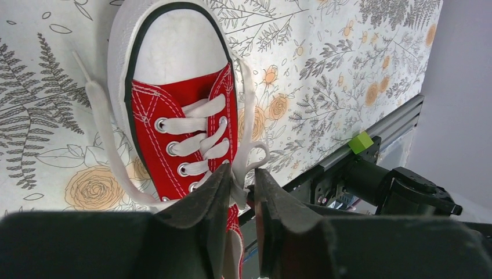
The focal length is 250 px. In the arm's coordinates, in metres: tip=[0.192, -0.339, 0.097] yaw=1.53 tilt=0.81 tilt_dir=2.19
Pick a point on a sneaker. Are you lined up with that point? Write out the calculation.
Sneaker: pixel (171, 77)
Where the gripper would land if lowered straight down: (212, 154)
Offset right in the picture ≈ -0.021 m
Offset up in the picture ≈ 0.054 m
Picture right, in the arm's axes = (cos(yaw), sin(yaw)) = (cos(1.53), sin(1.53)) = (0.041, 0.999)
Picture up, in the arm's axes = (-sin(yaw), cos(yaw)) = (-0.999, 0.041)
Move = offset right · picture right + offset up · picture up = -0.021 · (0.041, 0.999) + 0.054 · (-0.999, 0.041) = (-0.055, -0.019) m
Target = tip + move = (0.192, -0.339) + (-0.055, -0.019) = (0.137, -0.358) m
Distance to move = √((-0.055)² + (-0.019)²) = 0.058 m
Lined up (within 0.02 m)? 0.058 ≥ 0.02, so no
